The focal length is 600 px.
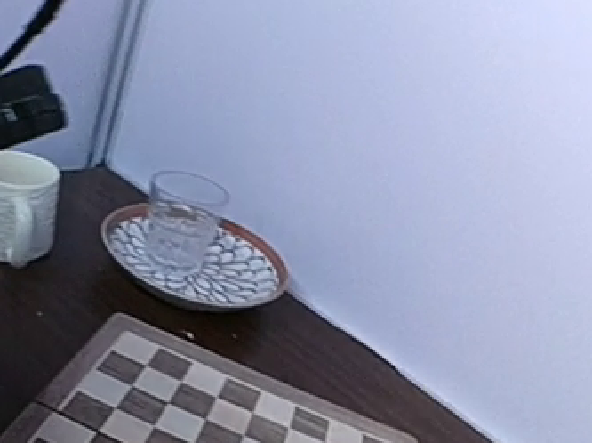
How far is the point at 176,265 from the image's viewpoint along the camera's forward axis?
0.63 metres

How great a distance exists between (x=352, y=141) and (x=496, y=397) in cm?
31.9

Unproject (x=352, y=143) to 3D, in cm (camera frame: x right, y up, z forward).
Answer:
(6.4, 8.8, 67.4)

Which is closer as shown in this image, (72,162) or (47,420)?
(47,420)

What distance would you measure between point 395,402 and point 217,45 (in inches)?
19.31

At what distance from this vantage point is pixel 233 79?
75.4cm

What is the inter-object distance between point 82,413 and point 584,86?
1.714 feet

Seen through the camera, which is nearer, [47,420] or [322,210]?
[47,420]

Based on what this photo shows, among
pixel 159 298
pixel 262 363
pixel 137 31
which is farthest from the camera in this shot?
pixel 137 31

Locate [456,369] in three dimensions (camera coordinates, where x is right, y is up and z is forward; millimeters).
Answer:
(176, -155, 627)

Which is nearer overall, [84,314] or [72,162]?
[84,314]

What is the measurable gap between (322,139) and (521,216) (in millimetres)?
243

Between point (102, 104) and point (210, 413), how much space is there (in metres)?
0.59

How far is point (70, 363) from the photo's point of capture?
419 mm

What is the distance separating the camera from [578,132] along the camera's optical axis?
0.54m

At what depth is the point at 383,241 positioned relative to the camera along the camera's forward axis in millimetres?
666

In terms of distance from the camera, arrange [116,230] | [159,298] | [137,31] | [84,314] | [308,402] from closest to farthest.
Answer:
[308,402] < [84,314] < [159,298] < [116,230] < [137,31]

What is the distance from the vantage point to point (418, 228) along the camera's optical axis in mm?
641

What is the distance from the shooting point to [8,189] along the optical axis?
20.20 inches

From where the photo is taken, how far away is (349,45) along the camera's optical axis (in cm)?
66.3

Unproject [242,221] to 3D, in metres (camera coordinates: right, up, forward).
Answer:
(-0.068, 0.000, 0.766)

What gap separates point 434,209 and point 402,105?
0.376ft

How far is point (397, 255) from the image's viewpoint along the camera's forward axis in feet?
2.16
